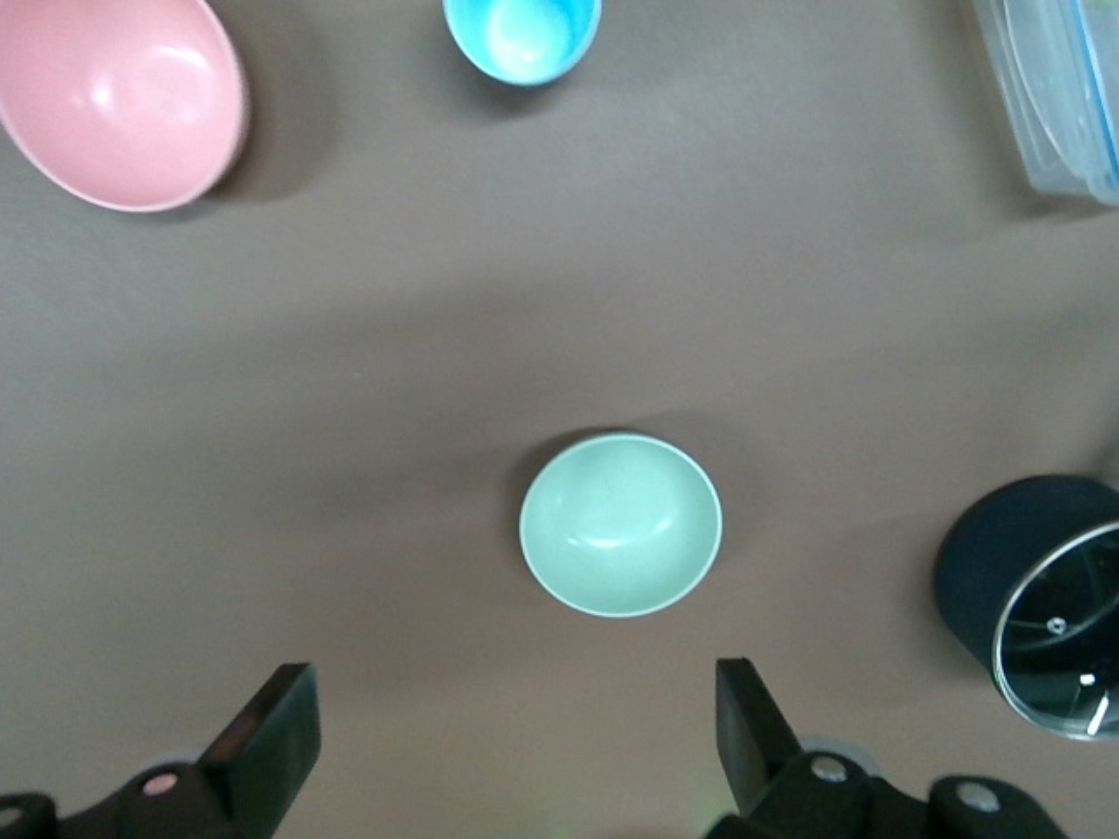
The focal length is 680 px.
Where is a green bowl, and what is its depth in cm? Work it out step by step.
Location: (623, 514)
Opposite edges: (552, 594), (690, 457)
Size in the image = sqrt((690 - 552)**2 + (594 - 457)**2) = 194 px
Actual size ~ 13.7 cm
Depth = focal length * actual size / size in the image = 680 * 13.7 / 194 = 48.0 cm
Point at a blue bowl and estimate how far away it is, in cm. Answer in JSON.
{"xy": [521, 42], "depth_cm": 40.2}
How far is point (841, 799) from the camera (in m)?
0.097
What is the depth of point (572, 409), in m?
0.480
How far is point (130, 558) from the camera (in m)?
0.515
